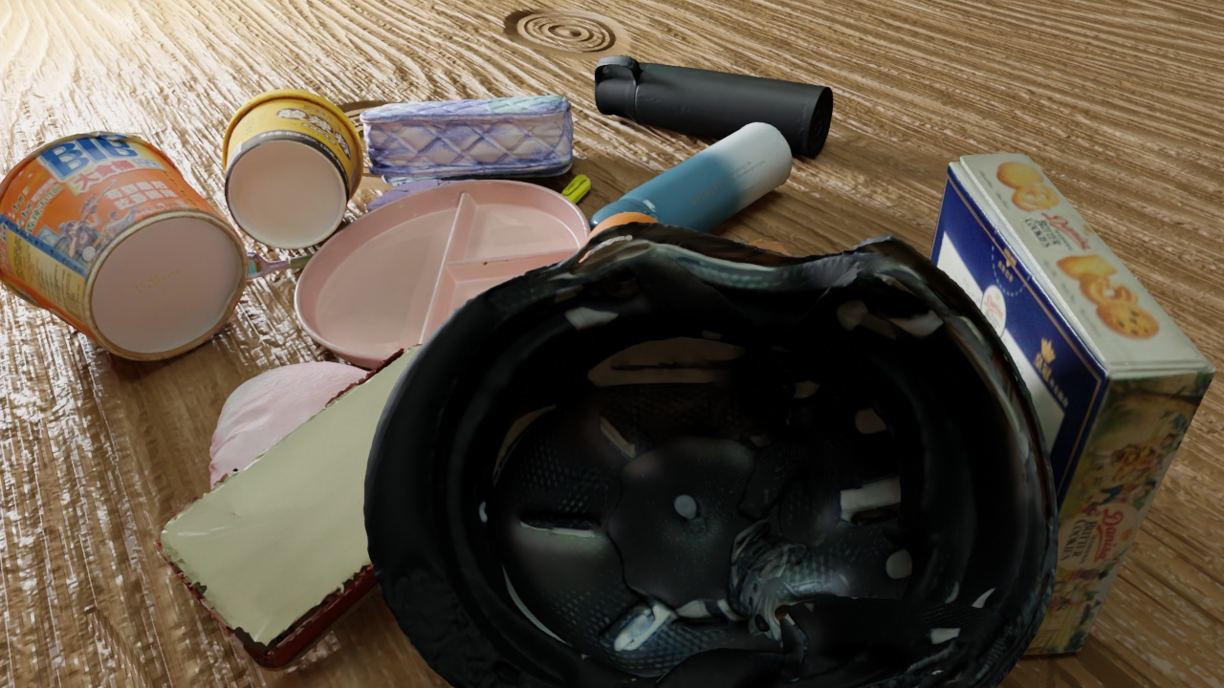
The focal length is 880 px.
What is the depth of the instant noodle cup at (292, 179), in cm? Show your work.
Edge pixels: (291, 89), (291, 250)
Physical size across the line of sight ≈ 13.6 cm
Size in pixels = 250 - 89 = 161 px
Depth = focal length · physical size / size in pixels = 880 · 13.6 / 161 = 74.3 cm
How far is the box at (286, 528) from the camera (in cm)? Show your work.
Edge pixels: (158, 547), (414, 351)
Physical size across the line of sight ≈ 16.7 cm
Size in pixels = √((414 - 158)² + (547 - 351)²) = 322 px
Depth = focal length · physical size / size in pixels = 880 · 16.7 / 322 = 45.6 cm
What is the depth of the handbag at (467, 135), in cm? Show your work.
Edge pixels: (365, 144), (573, 135)
Physical size across the line of sight ≈ 19.8 cm
Size in pixels = √((573 - 365)² + (144 - 135)²) = 208 px
Depth = focal length · physical size / size in pixels = 880 · 19.8 / 208 = 83.8 cm
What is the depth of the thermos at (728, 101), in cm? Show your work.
Edge pixels: (595, 83), (831, 123)
Physical size across the line of sight ≈ 24.3 cm
Size in pixels = √((831 - 595)² + (123 - 83)²) = 239 px
Depth = focal length · physical size / size in pixels = 880 · 24.3 / 239 = 89.5 cm
